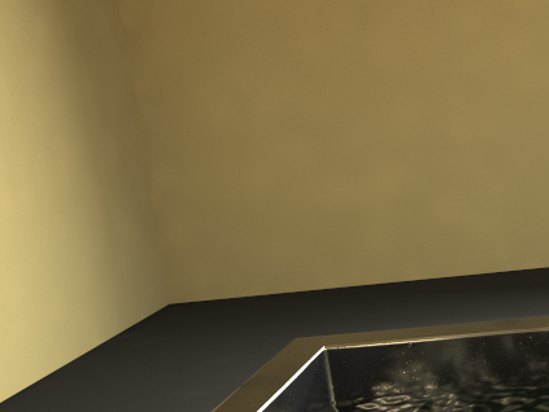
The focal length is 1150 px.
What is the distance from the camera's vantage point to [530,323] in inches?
88.2

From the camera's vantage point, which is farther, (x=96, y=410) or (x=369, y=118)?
(x=369, y=118)

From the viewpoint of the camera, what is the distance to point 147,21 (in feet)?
22.8

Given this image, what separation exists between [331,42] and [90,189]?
5.18 ft

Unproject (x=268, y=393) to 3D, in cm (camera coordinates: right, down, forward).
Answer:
(-1, 33, 207)

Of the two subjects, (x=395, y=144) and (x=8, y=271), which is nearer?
(x=8, y=271)

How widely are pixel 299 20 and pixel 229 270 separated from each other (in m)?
1.57

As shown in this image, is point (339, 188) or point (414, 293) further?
point (339, 188)

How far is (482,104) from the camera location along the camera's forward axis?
20.9ft

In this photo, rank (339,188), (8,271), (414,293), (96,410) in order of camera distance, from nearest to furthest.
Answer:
(96,410) < (8,271) < (414,293) < (339,188)

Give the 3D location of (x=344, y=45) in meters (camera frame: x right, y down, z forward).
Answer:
(0.40, -0.92, 6.57)

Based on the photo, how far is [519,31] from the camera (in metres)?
6.23

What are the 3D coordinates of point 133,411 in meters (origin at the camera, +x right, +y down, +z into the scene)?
(-0.58, 0.86, 4.93)

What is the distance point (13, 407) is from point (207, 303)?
73.0 inches

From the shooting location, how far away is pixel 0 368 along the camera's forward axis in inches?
216

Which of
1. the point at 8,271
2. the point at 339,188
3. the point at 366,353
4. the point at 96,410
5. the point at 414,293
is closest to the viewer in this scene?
the point at 366,353

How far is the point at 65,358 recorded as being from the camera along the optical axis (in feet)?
19.8

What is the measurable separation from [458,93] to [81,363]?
8.17 ft

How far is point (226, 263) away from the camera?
7025mm

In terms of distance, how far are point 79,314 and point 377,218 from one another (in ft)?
5.72

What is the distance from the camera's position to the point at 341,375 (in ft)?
7.65

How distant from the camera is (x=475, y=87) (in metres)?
6.36

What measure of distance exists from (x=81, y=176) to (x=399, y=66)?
1.85 meters
